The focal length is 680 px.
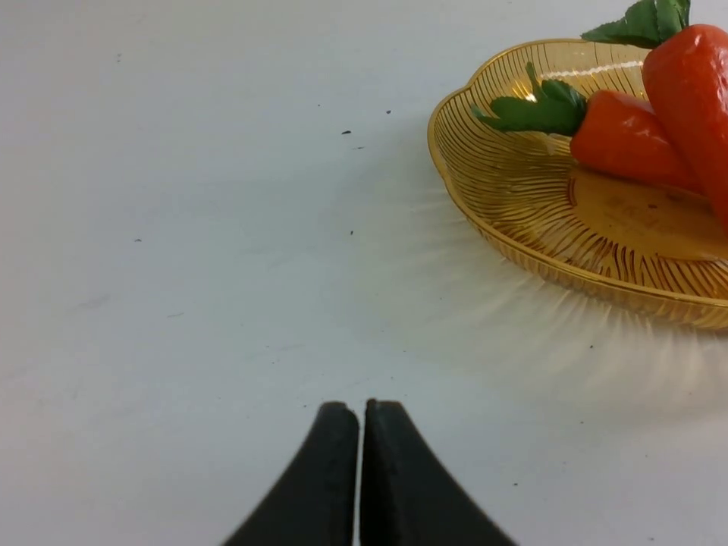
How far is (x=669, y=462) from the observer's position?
246 mm

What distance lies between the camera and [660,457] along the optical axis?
24.8 cm

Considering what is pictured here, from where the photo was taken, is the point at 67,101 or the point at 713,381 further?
the point at 67,101

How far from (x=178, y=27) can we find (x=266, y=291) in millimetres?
330

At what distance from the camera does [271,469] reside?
0.814 feet

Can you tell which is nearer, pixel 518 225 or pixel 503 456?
pixel 503 456

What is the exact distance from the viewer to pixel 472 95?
37.4cm

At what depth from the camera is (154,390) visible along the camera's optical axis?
277 mm

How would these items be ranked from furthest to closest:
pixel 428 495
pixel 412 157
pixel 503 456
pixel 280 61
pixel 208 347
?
pixel 280 61, pixel 412 157, pixel 208 347, pixel 503 456, pixel 428 495

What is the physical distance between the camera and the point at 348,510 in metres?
0.083

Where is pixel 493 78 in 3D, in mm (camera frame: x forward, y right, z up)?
(383, 71, 108)

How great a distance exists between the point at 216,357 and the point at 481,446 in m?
0.116

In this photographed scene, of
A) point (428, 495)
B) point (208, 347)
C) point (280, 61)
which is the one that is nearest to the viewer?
point (428, 495)

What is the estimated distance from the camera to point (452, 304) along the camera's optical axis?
30.8 centimetres

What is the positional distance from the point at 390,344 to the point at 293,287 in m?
0.058

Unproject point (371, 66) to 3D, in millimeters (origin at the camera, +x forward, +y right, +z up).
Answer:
(490, 6, 147)

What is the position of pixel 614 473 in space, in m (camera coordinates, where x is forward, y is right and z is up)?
(0.243, 0.088, -0.070)

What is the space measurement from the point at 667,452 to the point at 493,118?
198 mm

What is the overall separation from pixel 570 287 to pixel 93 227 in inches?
9.50

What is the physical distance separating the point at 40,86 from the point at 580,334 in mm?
404

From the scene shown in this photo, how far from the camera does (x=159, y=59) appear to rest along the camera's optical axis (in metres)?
0.510

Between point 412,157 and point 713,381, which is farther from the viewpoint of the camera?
point 412,157

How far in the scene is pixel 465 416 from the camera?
0.262 m
